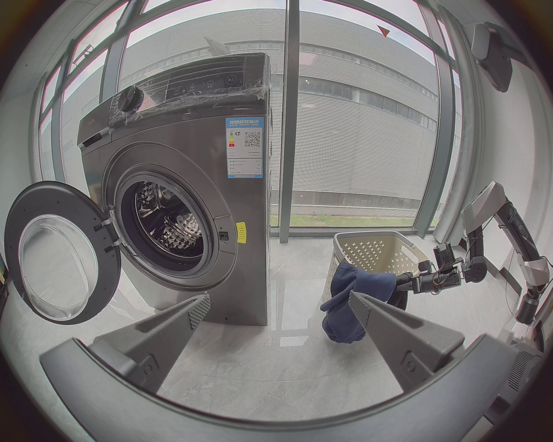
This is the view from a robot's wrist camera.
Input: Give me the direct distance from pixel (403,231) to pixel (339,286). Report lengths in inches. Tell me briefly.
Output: Measured point to point, pixel (403,231) and pixel (339,286) are 54 in apart.
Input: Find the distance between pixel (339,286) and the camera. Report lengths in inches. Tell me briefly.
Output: The camera sees pixel (339,286) at a depth of 17 in.
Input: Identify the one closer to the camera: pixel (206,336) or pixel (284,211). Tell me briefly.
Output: Between pixel (206,336) and pixel (284,211), the one closer to the camera is pixel (206,336).
